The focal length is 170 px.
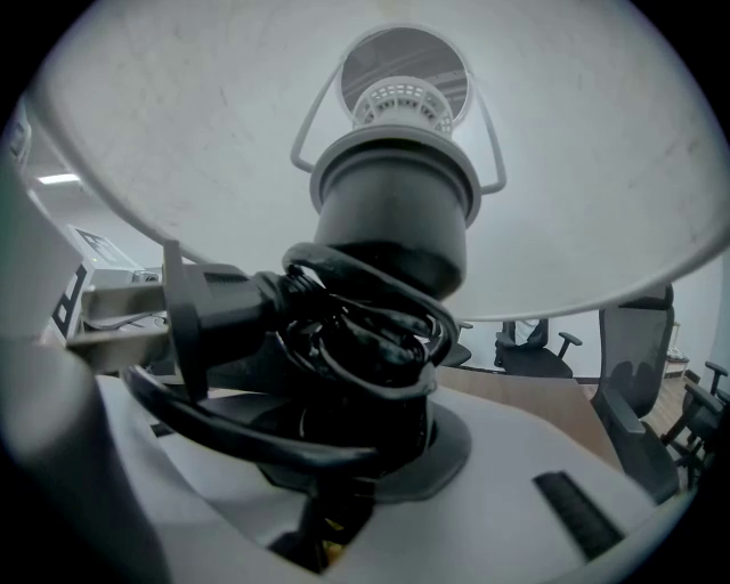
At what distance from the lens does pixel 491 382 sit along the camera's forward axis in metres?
0.433

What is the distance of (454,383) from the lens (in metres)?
0.466

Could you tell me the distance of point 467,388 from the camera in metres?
0.435

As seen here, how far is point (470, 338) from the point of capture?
1438 mm

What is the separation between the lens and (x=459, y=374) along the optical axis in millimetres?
507

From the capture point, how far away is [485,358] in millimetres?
1350

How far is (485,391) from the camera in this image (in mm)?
402
